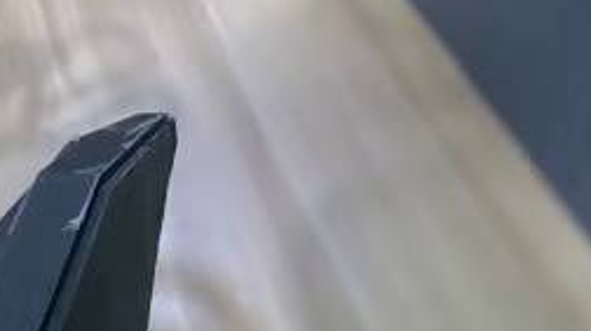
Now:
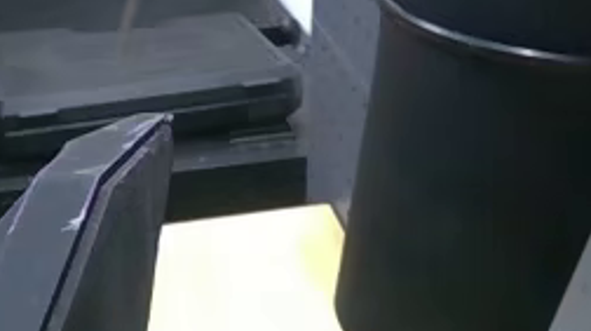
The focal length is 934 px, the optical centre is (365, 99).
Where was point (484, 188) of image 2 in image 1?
out of view
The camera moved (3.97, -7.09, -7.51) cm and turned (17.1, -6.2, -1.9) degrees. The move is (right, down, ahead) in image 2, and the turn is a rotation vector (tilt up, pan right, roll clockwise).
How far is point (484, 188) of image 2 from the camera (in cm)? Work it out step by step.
In image 1: out of view, so can't triangulate
Estimated depth ≈ 22.3 cm
